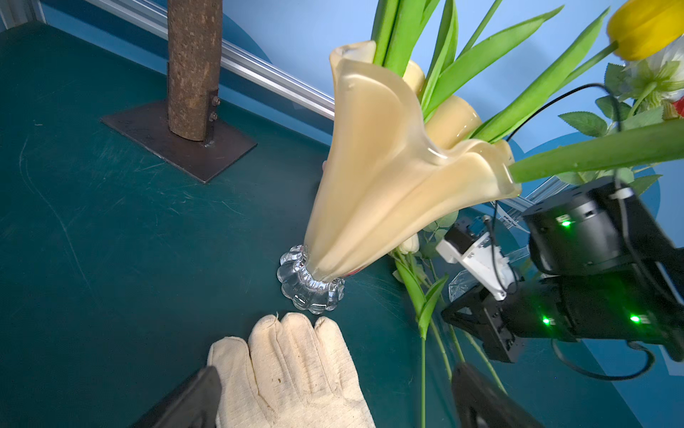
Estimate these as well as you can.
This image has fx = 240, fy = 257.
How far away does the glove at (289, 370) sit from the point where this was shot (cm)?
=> 21.9 cm
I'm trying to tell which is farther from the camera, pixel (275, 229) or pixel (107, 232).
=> pixel (275, 229)
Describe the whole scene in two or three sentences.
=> A cream, fluted vase with a clear glass base stands on a dark green surface, with green leaves and a yellow tulip around it. A pale fabric glove lies in front, and a black robotic device with green lights is on the right. A brown wooden post on a dark metal plate stands at the back left, near a blue wall.
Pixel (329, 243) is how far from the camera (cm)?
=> 21.5 cm
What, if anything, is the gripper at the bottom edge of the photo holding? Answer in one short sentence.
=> The gripper isn't holding anything.
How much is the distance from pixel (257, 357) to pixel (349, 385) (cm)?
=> 9.5 cm
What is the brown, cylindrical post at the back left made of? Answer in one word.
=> Wood
